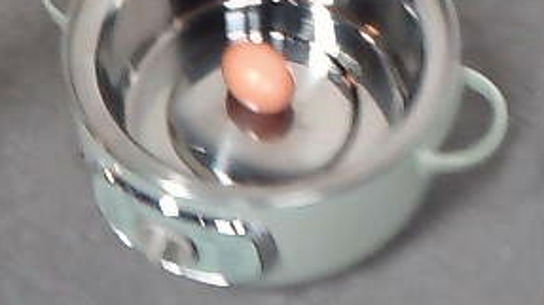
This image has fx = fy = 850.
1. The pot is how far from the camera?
45.7cm
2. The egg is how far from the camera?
54.7cm
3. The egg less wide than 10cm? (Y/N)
Y
